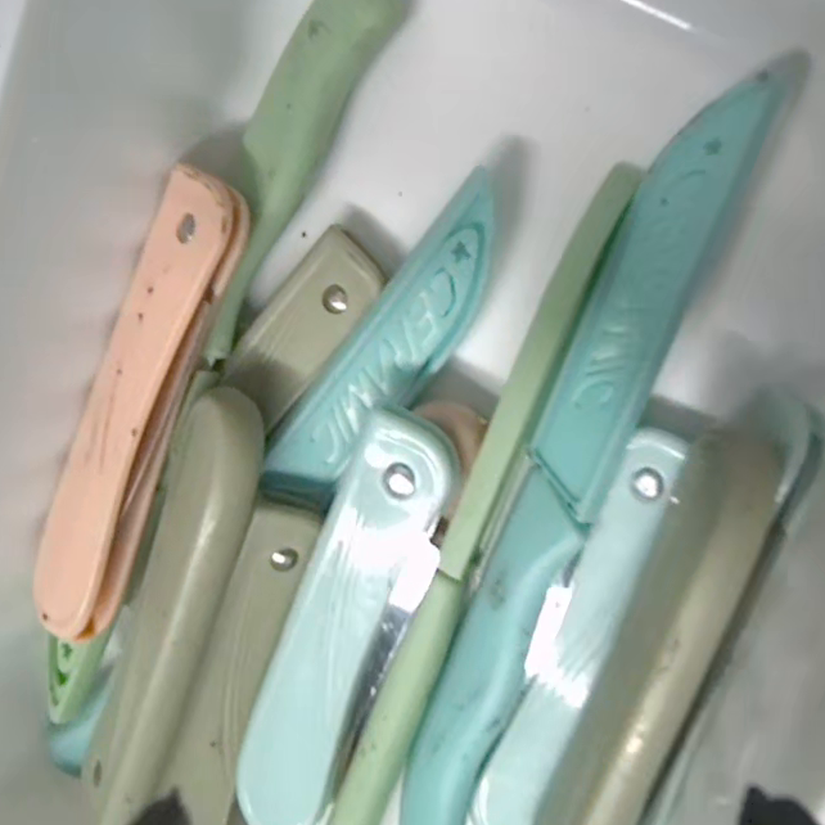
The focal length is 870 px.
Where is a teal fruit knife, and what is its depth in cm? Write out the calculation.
Pixel: (688, 202)
Edges: (537, 422), (622, 460)
Apparent size = sqrt((622 - 537)**2 + (460 - 422)**2) = 93 px
True size ~ 1.8 cm
Depth = focal length * true size / apparent size = 870 * 1.8 / 93 = 16.8 cm
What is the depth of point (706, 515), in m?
0.16
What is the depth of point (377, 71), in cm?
18.3
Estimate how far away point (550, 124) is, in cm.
17.7
